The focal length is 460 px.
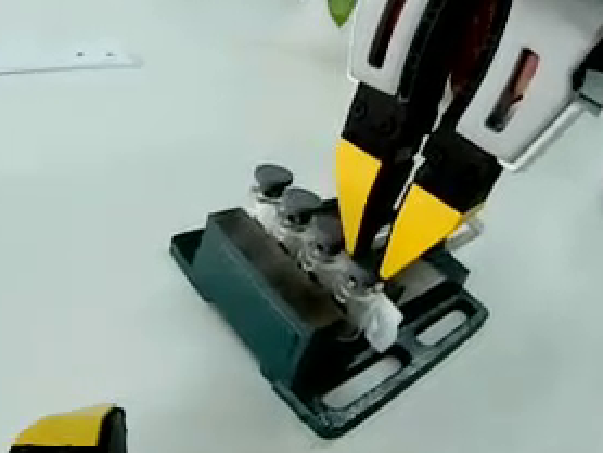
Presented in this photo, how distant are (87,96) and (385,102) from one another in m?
0.346

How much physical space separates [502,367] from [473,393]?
38 millimetres

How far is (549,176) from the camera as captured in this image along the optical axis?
0.592 m

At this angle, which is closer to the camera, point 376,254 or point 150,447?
point 150,447

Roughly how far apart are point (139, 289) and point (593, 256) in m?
0.471

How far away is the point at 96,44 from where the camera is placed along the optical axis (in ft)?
1.576

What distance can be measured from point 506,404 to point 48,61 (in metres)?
0.516

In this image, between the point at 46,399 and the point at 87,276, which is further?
the point at 87,276

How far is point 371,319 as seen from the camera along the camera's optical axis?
0.633ft

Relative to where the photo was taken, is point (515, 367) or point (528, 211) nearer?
point (515, 367)

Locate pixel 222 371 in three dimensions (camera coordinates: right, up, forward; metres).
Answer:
(-0.038, -0.066, 0.200)

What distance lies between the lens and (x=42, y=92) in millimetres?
372

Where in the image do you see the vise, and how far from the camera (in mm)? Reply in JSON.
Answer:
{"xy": [285, 315], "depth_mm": 180}

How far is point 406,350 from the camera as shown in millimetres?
228

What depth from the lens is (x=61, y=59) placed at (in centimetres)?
42.4

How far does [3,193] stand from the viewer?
0.800ft

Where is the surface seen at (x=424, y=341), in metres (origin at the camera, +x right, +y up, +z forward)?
(0.068, -0.066, 0.246)

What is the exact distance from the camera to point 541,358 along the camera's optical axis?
27.8 centimetres
